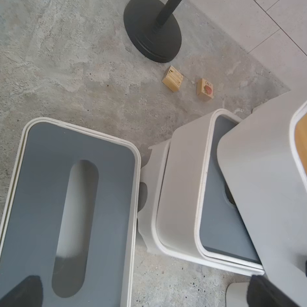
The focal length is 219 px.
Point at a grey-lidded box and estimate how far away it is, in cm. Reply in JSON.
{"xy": [45, 189], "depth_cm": 20.0}
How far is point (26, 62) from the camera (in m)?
0.267
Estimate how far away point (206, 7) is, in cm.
49.2
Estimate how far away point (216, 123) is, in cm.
19.4
